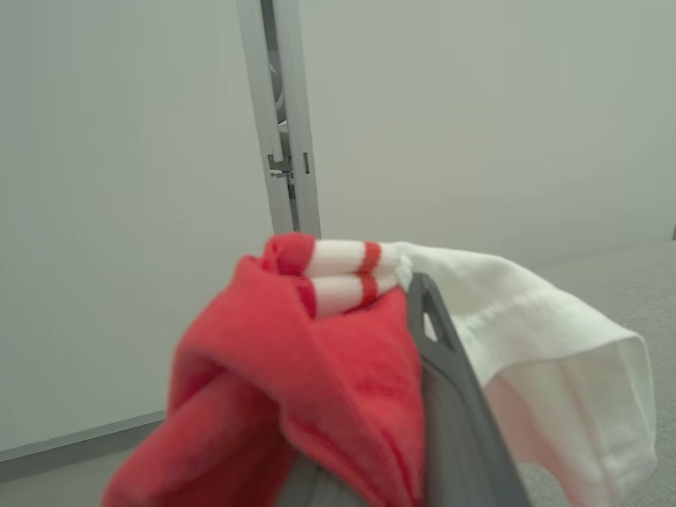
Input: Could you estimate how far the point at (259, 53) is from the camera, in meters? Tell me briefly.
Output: The point at (259, 53) sits 0.623 meters from the camera.
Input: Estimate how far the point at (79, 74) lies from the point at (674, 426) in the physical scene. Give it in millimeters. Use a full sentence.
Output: A straight line from the point at (674, 426) to the point at (79, 74) would be 727 millimeters long.
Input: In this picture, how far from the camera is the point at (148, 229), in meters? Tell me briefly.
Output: The point at (148, 229) is at a depth of 0.669 meters.
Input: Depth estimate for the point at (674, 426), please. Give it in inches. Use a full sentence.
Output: Looking through the camera, the point at (674, 426) is about 10.4 inches away.
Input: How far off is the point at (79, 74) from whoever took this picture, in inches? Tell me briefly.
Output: The point at (79, 74) is at a depth of 22.9 inches.
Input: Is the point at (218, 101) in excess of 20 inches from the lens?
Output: Yes.
